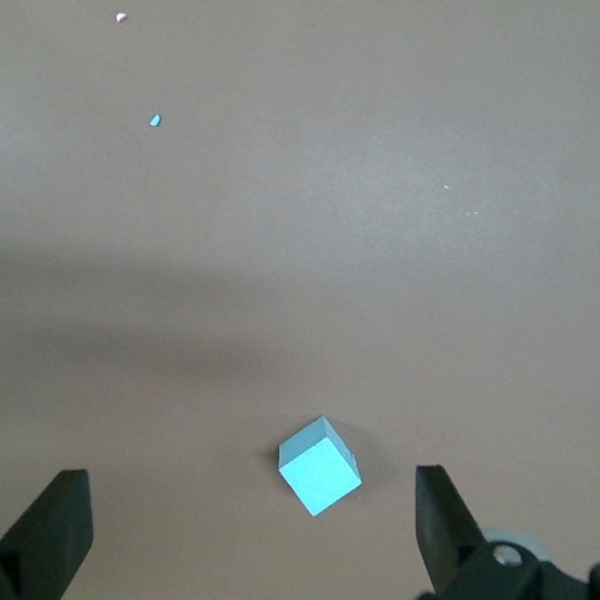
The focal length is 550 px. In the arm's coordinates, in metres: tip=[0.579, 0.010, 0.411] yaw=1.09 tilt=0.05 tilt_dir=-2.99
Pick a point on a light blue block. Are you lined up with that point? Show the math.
Light blue block: pixel (318, 463)
Going straight down, the gripper lands at: (289, 301)
Offset right in the picture: about 0.026 m
Offset up in the picture: about -0.149 m
Picture right, in the arm's axes = (cos(yaw), sin(yaw)) = (cos(1.09), sin(1.09)) = (0.462, 0.887)
Picture up, in the arm's axes = (-sin(yaw), cos(yaw)) = (-0.887, 0.462)
Move = offset right * picture right + offset up * picture up = 0.026 * (0.462, 0.887) + (-0.149) * (-0.887, 0.462) = (0.144, -0.046) m
Target = tip + move = (0.579, 0.010) + (0.144, -0.046) = (0.723, -0.036) m
Distance to move = sqrt(0.144^2 + (-0.046)^2) = 0.151 m
Lined up (within 0.02 m)? 0.151 >= 0.02, so no
